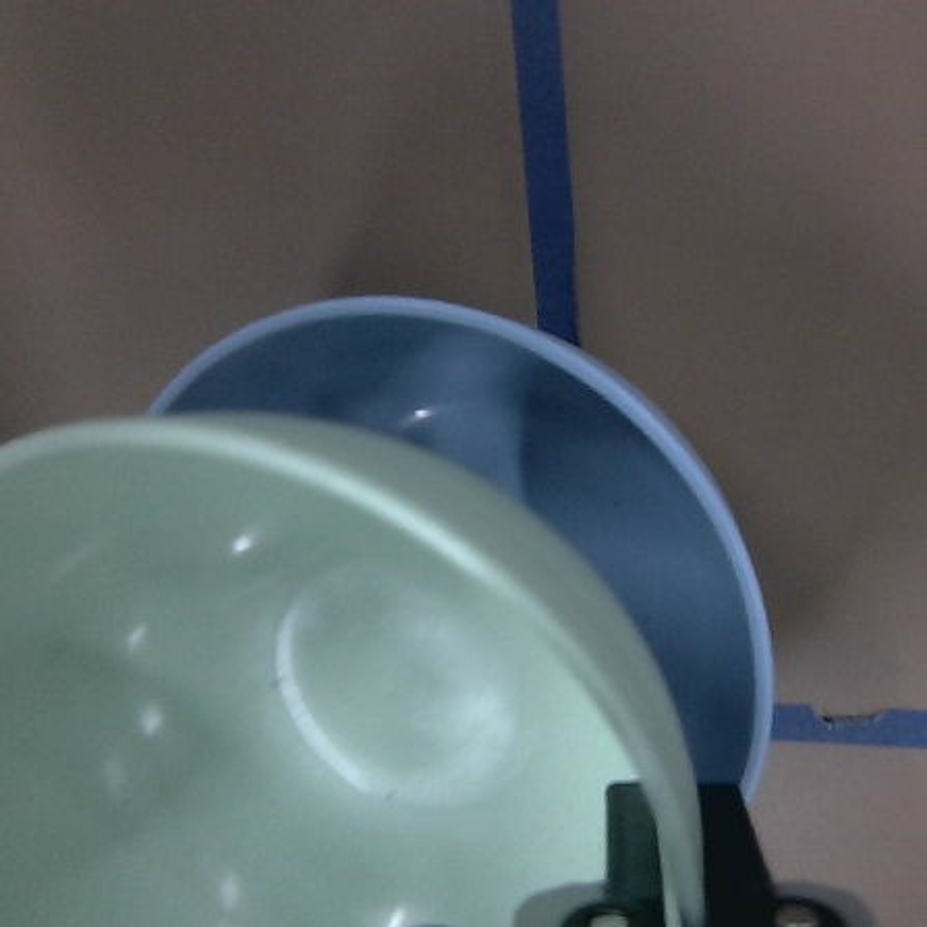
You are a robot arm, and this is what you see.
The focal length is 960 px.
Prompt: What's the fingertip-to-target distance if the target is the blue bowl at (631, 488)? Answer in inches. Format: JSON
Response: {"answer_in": 3}

